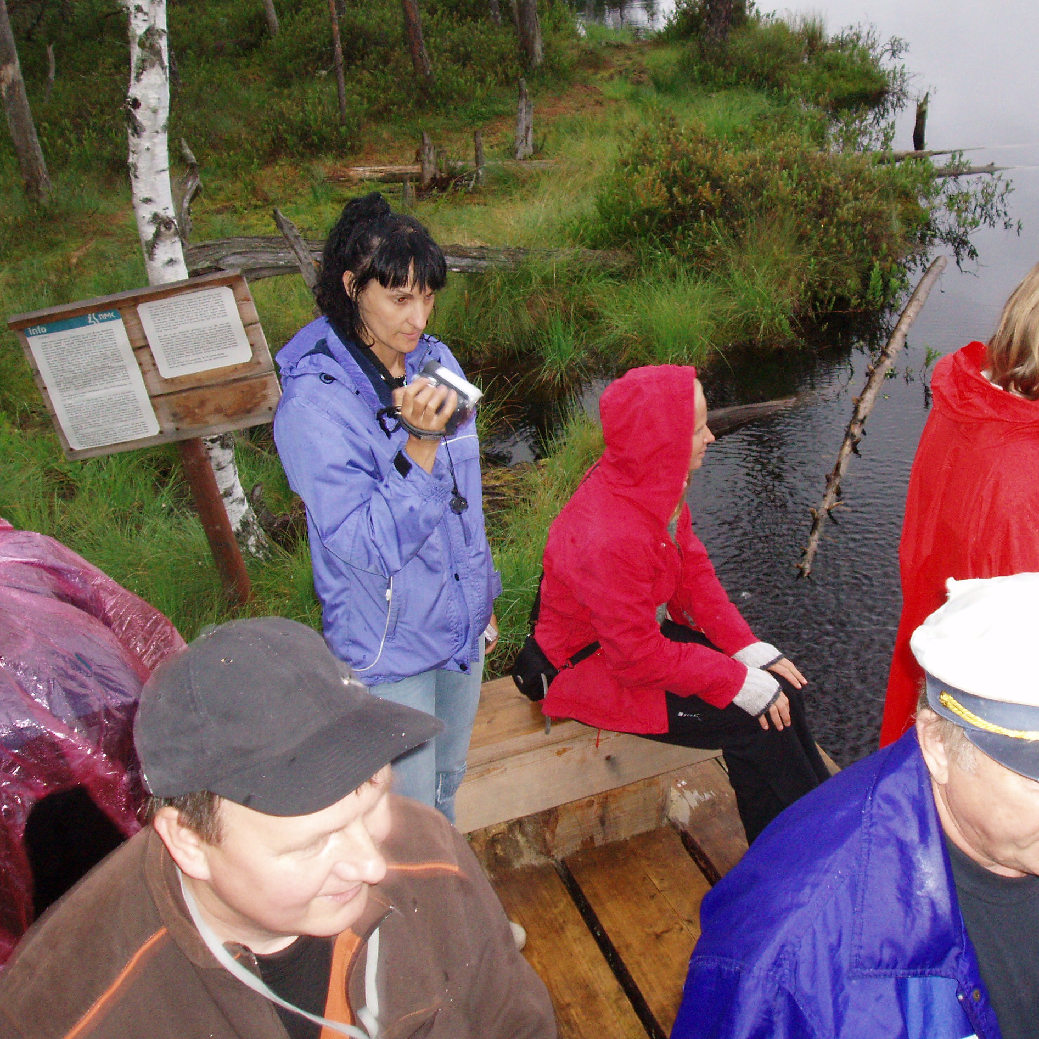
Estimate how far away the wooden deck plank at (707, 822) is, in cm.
289.1
